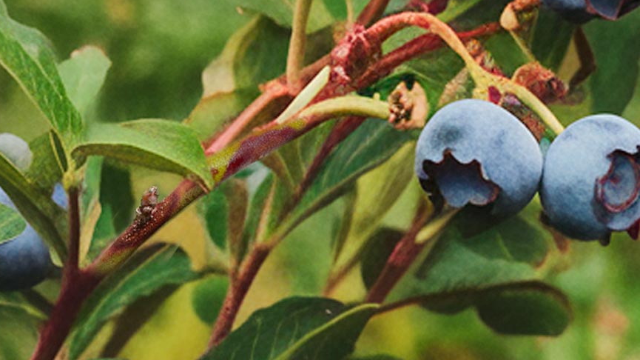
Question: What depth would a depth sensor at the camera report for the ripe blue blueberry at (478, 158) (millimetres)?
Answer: 208 mm

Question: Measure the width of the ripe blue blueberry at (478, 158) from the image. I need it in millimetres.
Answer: 14 mm

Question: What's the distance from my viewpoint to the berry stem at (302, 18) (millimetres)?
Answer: 236 mm

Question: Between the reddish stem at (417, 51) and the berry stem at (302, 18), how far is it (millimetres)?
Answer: 16 mm

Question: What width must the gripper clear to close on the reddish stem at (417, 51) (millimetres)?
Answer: 2 mm

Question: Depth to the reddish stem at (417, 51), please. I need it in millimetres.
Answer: 229 mm

